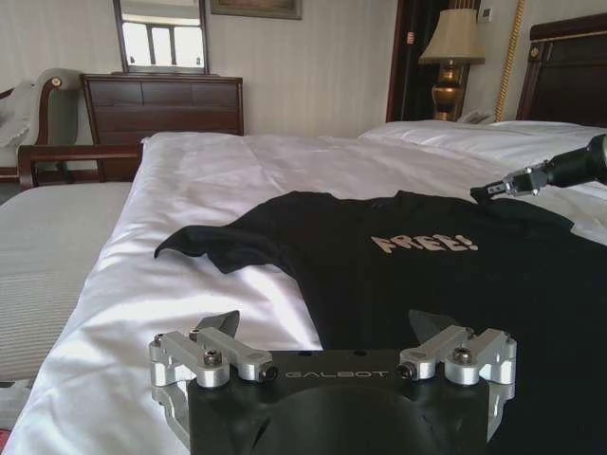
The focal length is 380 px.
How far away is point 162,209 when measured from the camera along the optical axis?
0.677 metres

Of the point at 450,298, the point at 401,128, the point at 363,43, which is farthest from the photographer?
the point at 363,43

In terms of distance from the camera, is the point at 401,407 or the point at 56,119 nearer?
the point at 401,407

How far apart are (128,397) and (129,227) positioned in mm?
365

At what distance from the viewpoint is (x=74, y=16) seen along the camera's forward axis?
2.893m

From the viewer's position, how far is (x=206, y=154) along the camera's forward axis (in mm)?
1160

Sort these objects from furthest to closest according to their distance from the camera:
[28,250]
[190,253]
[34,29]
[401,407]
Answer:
[34,29] > [28,250] > [190,253] > [401,407]

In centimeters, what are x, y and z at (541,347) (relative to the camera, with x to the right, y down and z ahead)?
(22.5, 10.9, 35.6)

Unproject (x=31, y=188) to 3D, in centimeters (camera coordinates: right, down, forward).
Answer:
(-106.8, -17.6, 144.5)

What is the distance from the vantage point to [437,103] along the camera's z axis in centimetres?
268.4

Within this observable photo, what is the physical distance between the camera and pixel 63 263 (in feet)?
2.770

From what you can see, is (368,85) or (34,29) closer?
(34,29)

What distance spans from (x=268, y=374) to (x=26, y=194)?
1.588m

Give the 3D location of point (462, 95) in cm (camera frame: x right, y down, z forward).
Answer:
(117.4, -103.5, 279.0)

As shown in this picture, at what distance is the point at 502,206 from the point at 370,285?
0.365 metres

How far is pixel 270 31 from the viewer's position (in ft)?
10.975

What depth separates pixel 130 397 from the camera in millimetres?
287

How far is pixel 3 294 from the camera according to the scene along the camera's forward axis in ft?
2.353

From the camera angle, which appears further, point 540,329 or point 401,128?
point 401,128

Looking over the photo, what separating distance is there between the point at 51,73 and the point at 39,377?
2.767 m

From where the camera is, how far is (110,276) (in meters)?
0.451

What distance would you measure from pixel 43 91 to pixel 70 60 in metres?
0.783

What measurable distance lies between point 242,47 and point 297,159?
2.694 metres
